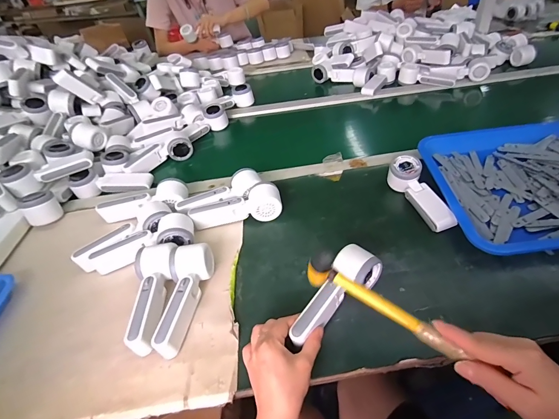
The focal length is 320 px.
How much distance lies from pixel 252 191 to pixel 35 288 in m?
0.392

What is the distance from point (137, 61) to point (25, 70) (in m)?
0.454

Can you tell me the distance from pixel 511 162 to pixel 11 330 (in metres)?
0.919

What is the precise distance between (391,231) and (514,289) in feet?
0.651

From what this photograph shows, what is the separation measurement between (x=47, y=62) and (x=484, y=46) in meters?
1.322

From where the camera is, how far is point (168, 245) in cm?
53.0

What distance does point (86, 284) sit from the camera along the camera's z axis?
0.567 m

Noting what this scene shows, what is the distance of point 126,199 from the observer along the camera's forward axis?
2.134 ft

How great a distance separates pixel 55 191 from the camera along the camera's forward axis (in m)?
0.713

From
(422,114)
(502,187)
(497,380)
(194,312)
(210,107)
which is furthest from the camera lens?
(422,114)

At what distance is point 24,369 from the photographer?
1.565 ft

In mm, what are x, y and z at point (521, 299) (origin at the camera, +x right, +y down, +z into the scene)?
(345, 129, 418)

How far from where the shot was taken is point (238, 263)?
0.544 meters

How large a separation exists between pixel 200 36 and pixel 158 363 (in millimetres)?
1399

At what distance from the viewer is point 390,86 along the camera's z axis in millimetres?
976

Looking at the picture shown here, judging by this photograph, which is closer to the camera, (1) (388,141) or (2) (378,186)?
(2) (378,186)

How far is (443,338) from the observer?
0.297 metres

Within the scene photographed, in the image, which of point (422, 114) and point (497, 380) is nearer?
point (497, 380)

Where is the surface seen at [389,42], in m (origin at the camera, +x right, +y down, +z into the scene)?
(0.368, -0.554, 1.017)

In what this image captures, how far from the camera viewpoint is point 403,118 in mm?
1472

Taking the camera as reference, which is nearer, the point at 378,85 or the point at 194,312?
the point at 194,312

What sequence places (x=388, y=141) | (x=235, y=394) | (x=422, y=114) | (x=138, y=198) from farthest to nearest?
(x=388, y=141) > (x=422, y=114) > (x=138, y=198) > (x=235, y=394)

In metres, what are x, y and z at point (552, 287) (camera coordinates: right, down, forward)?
(0.393, 0.112, 0.417)
